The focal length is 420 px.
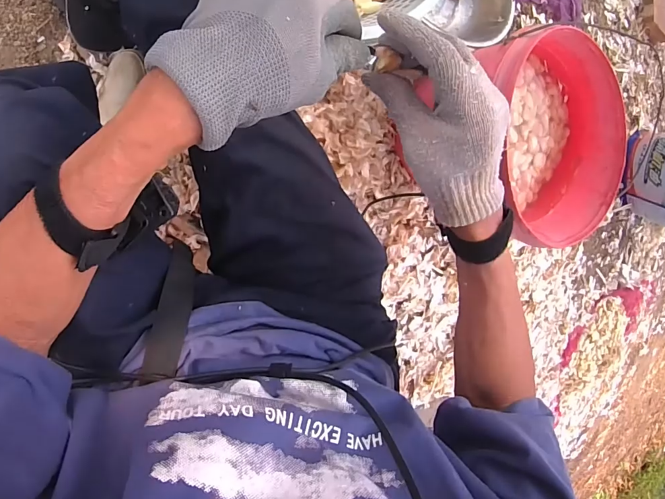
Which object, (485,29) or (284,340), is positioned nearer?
(284,340)

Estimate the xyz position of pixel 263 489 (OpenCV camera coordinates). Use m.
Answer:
(-0.030, 0.142, 0.214)

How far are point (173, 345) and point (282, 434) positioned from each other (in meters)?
0.16

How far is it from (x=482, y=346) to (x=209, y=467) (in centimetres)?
25.5

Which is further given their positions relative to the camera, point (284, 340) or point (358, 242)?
point (358, 242)

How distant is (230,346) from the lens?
0.37 metres

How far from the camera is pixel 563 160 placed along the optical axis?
2.193ft

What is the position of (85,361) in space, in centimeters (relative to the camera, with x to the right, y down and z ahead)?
(-21.8, 11.0, 32.2)

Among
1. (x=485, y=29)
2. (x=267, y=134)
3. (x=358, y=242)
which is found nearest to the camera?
(x=267, y=134)

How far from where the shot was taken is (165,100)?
0.607 ft

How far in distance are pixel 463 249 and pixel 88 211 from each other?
0.27 meters

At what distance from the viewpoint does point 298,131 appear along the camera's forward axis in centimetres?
40.0

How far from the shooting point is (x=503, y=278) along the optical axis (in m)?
0.33

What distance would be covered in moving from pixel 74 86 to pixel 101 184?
31.5 centimetres

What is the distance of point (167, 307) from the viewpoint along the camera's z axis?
36.8 cm

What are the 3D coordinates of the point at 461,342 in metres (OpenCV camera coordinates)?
(0.128, 0.089, 0.382)

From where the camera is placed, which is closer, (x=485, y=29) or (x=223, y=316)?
(x=223, y=316)

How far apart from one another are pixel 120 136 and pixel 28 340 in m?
0.16

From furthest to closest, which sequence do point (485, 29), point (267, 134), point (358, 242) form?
point (485, 29) > point (358, 242) > point (267, 134)

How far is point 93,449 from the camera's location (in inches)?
8.33

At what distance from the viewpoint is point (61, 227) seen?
194mm

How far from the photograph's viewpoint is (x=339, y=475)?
23.5 cm

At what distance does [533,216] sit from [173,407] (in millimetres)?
630
